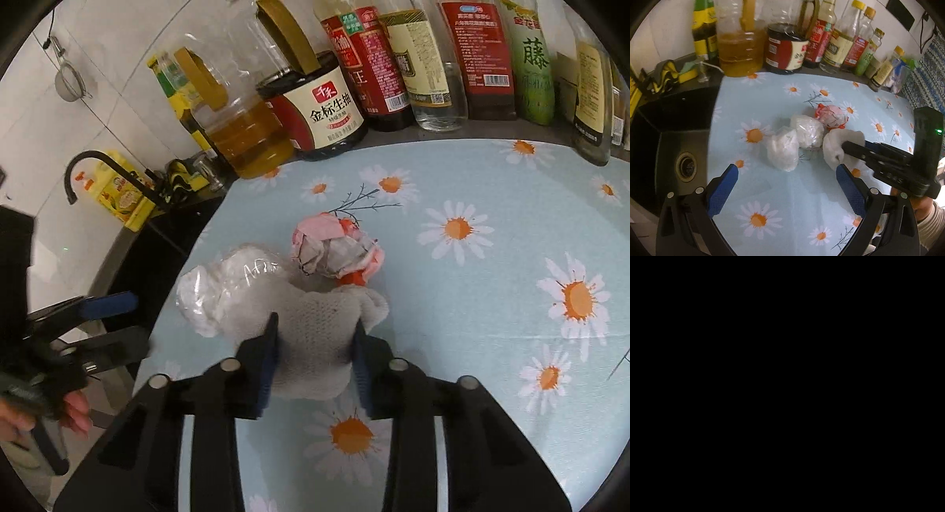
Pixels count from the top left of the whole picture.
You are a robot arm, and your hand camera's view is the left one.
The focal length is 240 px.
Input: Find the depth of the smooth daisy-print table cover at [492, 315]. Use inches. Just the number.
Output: 4.2
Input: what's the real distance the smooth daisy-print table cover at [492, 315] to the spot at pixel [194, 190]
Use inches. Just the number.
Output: 19.7
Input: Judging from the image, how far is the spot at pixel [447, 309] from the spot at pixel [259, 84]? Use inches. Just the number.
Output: 11.4
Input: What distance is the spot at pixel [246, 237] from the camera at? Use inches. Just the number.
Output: 9.9
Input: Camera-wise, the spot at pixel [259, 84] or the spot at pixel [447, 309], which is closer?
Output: spot at pixel [447, 309]
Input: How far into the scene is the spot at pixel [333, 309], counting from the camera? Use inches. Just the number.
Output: 4.4
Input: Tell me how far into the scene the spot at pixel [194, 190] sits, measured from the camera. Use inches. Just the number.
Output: 17.0
